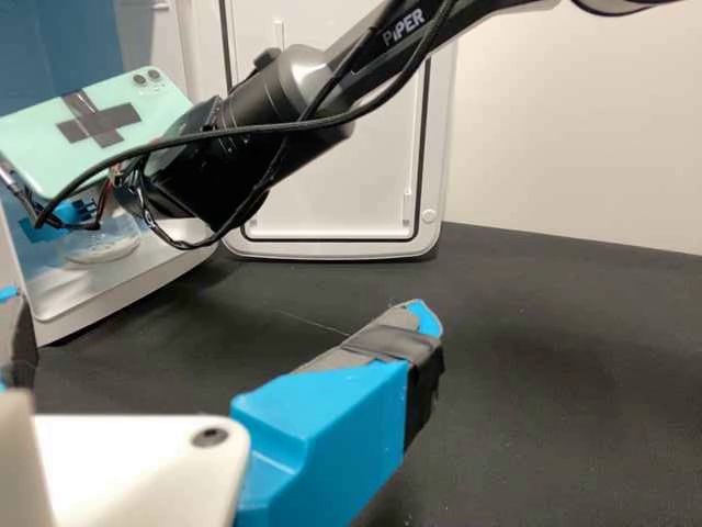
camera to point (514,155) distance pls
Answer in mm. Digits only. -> 682
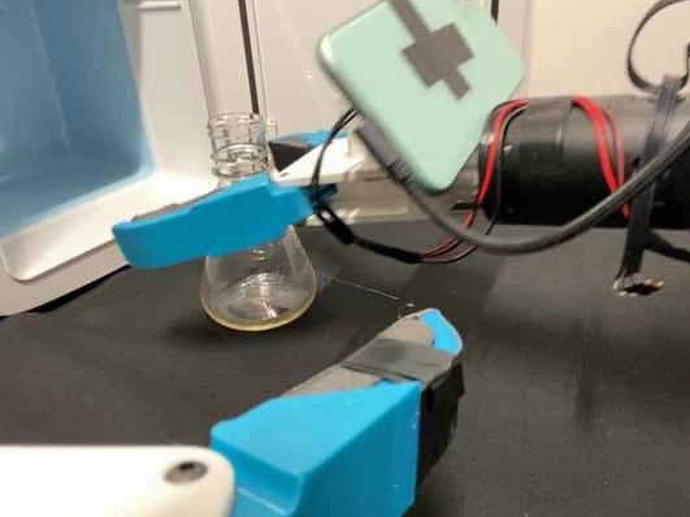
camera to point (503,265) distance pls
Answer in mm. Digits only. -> 451
